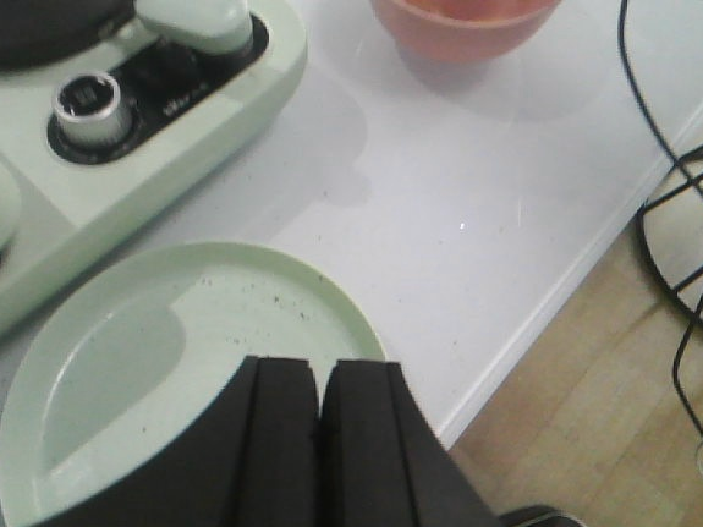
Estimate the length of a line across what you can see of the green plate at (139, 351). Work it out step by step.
Physical span ≈ 16.9 cm
Opposite edges: (0, 429), (325, 276)
Span in pixels = √((325 − 0)² + (429 − 276)²) = 359 px
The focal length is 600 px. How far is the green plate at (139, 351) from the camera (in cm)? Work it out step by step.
Depth = focal length × physical span ÷ span in pixels = 600 × 16.9 ÷ 359 = 28.2 cm
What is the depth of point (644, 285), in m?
1.23
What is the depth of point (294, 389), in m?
0.10
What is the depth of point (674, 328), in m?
1.18
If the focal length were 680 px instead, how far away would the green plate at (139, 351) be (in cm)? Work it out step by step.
Depth = focal length × physical span ÷ span in pixels = 680 × 16.9 ÷ 359 = 32.0 cm
